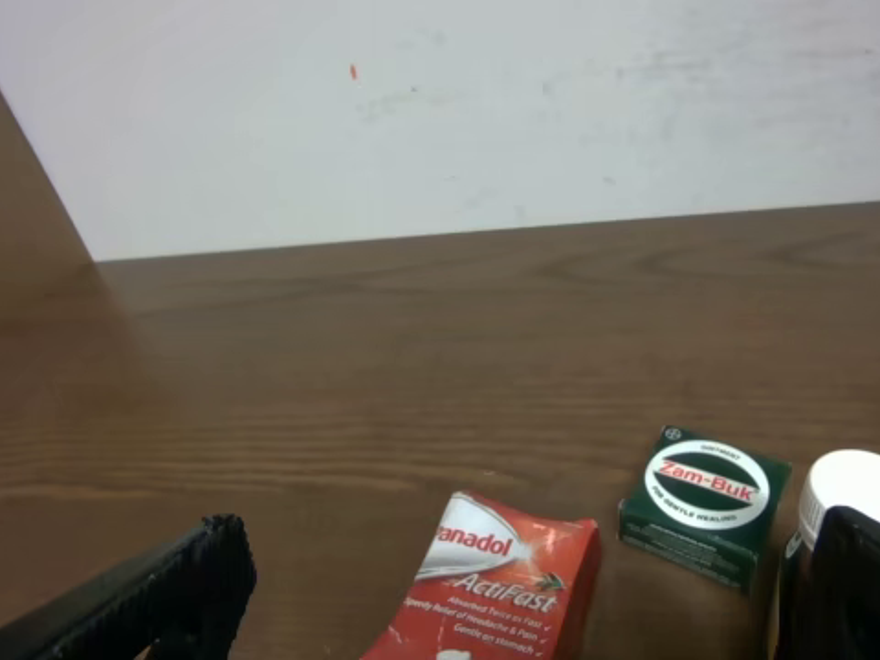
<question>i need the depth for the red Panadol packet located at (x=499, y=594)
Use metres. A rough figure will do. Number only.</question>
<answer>0.23</answer>
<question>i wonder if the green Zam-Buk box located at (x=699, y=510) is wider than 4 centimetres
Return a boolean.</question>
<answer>true</answer>
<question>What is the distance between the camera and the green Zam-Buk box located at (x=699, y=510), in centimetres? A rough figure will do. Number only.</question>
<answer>27</answer>
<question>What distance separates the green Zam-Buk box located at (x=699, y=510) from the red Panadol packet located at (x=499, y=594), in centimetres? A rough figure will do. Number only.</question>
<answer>10</answer>
